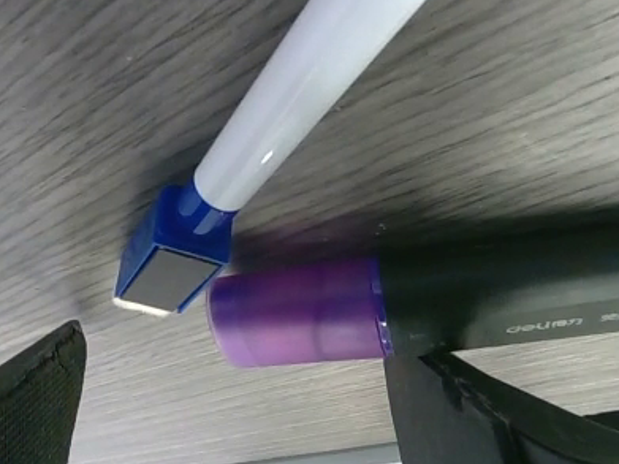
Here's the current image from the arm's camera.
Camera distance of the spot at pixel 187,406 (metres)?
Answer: Somewhere near 0.20 m.
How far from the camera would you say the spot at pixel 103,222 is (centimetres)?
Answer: Its depth is about 11 cm.
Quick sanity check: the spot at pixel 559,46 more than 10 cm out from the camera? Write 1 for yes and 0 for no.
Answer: 0
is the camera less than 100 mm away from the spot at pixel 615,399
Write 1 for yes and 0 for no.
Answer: 0
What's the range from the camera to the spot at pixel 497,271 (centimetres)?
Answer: The depth is 11 cm.
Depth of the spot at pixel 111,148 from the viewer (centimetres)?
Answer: 9 cm or so.
